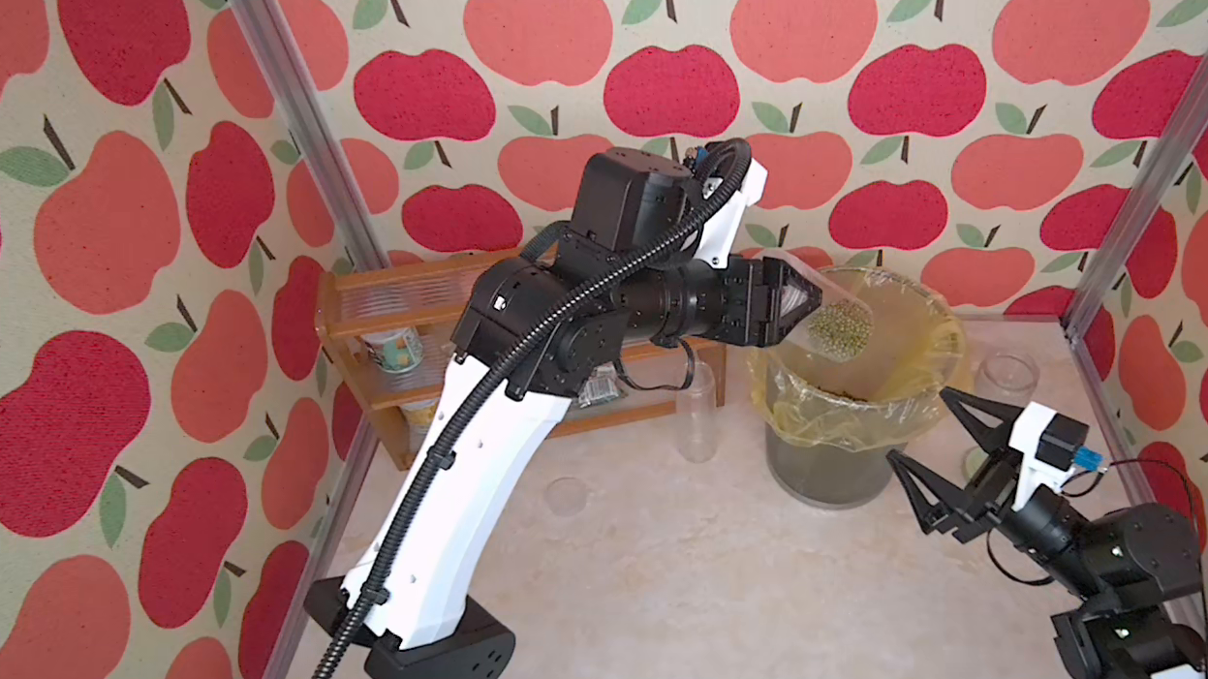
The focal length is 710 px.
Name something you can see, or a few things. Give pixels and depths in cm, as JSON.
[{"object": "green white cup", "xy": [398, 351], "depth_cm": 92.8}]
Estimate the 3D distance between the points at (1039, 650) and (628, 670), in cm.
50.5
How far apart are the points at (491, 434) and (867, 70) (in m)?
0.789
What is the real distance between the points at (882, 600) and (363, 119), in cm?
95.8
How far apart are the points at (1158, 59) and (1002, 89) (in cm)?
19.2
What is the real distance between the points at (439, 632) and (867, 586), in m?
0.624
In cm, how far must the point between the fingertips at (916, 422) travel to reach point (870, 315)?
10.7
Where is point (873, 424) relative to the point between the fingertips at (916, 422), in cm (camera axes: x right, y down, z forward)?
-0.5, 0.9, 14.0
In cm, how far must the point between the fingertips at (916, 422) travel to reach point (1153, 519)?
19.4
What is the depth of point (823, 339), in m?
0.666
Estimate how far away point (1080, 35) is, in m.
0.912
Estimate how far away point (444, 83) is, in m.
0.952
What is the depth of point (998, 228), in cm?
113.8
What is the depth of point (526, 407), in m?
0.410
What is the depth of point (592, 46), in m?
0.922
